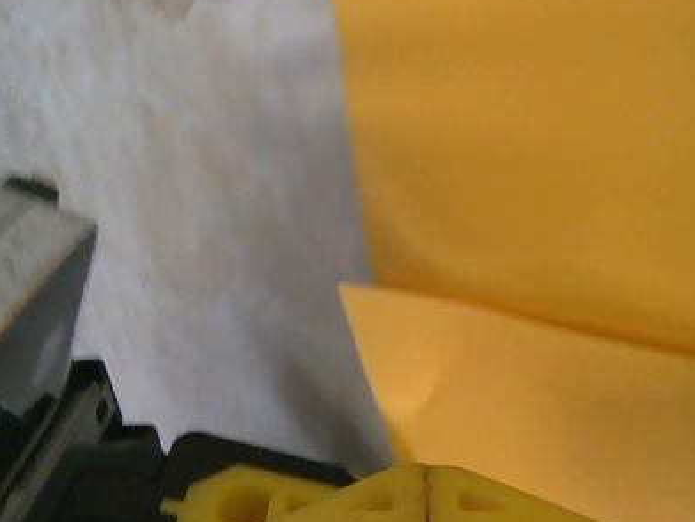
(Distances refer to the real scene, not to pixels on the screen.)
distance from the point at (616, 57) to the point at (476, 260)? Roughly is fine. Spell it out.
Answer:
four centimetres
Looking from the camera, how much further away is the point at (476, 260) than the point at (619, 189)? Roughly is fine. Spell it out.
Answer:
three centimetres
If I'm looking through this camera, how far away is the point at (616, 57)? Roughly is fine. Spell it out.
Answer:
nine centimetres
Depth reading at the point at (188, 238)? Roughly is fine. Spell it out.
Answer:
twenty-two centimetres
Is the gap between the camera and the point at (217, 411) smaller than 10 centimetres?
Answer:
no
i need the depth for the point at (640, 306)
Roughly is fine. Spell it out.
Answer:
nine centimetres
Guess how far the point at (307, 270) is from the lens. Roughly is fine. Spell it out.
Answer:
seventeen centimetres
